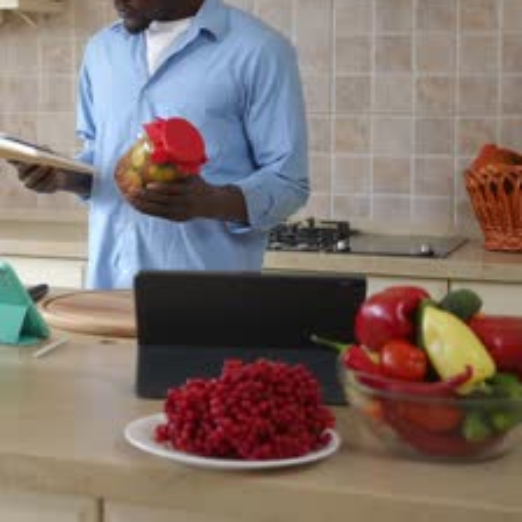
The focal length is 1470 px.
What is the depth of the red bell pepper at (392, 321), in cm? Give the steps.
Opposite edges: (356, 342), (427, 292)
Real size ≈ 8.5 cm
Apparent size = √((427 − 356)² + (342 − 292)²) = 87 px
Depth = focal length × real size / apparent size = 1470 × 8.5 / 87 = 143.6 cm
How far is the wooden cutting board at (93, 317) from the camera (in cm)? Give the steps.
Opposite edges: (40, 311), (135, 312)
Real size ≈ 14.1 cm
Apparent size = √((135 − 40)² + (312 − 311)²) = 95 px
Depth = focal length × real size / apparent size = 1470 × 14.1 / 95 = 218.2 cm
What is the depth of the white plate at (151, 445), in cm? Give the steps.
Opposite edges: (122, 432), (334, 454)
Real size ≈ 21.0 cm
Apparent size = √((334 − 122)² + (454 − 432)²) = 213 px
Depth = focal length × real size / apparent size = 1470 × 21.0 / 213 = 144.9 cm
